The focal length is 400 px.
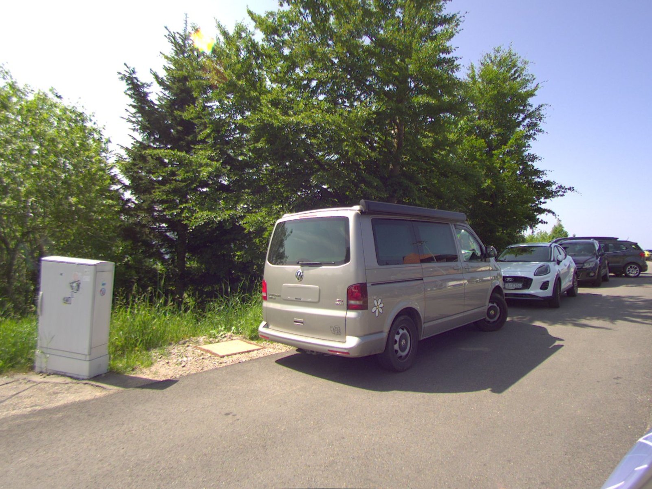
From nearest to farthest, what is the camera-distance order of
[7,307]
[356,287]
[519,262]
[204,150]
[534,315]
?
[356,287] < [7,307] < [534,315] < [519,262] < [204,150]

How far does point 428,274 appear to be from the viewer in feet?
17.5

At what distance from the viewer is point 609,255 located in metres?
18.0

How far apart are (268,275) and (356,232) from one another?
146cm

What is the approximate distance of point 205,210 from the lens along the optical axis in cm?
899

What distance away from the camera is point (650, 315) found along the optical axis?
8.12m

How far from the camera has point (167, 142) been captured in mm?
11784

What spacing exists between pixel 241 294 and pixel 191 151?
5459 millimetres

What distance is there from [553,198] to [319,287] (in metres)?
16.5

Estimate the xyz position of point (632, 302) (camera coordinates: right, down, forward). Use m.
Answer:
(7.41, 1.36, 9.77)

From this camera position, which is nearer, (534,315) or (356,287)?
(356,287)

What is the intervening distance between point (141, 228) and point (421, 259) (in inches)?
340

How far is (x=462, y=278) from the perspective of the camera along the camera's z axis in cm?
608

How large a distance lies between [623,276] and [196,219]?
18.2 m

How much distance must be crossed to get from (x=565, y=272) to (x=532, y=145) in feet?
28.4

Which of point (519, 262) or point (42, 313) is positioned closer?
point (42, 313)

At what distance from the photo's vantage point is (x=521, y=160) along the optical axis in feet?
58.7

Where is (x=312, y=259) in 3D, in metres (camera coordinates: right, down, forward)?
(-0.16, 0.18, 4.82)

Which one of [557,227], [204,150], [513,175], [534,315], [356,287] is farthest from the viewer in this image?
[557,227]

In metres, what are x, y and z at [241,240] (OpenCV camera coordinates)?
(-2.20, -0.10, 10.50)

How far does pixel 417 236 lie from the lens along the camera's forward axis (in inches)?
208

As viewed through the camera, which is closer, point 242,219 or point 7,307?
point 7,307

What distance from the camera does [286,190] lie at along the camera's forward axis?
38.6 ft
